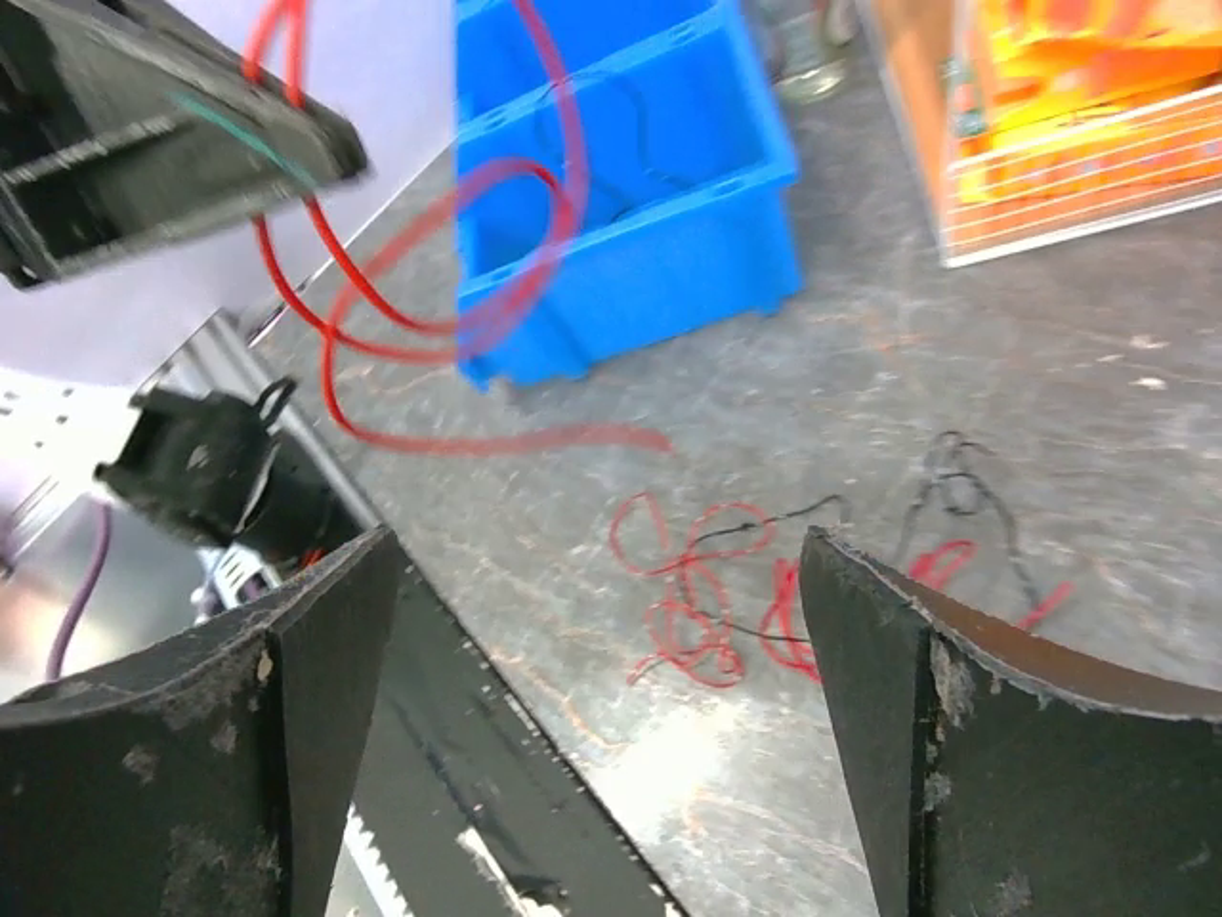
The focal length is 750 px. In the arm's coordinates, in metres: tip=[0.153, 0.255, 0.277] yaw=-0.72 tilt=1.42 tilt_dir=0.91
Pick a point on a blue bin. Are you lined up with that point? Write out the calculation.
Blue bin: at (684, 243)
Where the gripper would land if it went straight down: (811, 744)
Offset right in the picture ~ -0.018 m
Offset up in the picture ~ 0.259 m
Picture right, in the arm's axes = (cos(yaw), sin(yaw)) = (cos(-0.72), sin(-0.72)) = (0.752, -0.659)
Picture up, in the arm's axes = (-sin(yaw), cos(yaw)) = (0.659, 0.752)
Move = offset right * picture right + offset up * picture up = -0.018 * (0.752, -0.659) + 0.259 * (0.659, 0.752) = (0.157, 0.207) m
Target = tip + move = (0.153, 0.255) + (0.157, 0.207) = (0.310, 0.462) m
Distance to move = sqrt(0.157**2 + 0.207**2) = 0.260 m
Lined up (within 0.02 m)? 0.260 >= 0.02, so no
